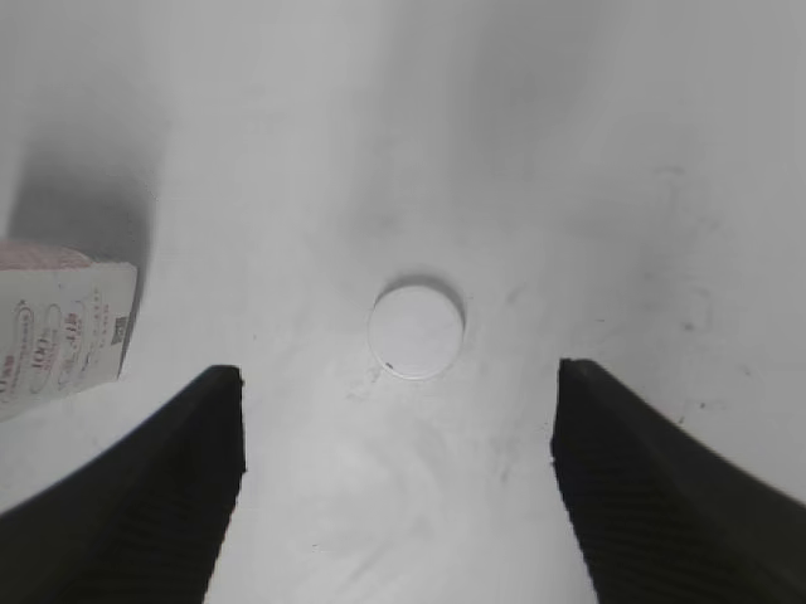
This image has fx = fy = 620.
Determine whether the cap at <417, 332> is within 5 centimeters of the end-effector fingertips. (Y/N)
N
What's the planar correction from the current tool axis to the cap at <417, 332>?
right 0.9 centimeters / down 5.0 centimeters
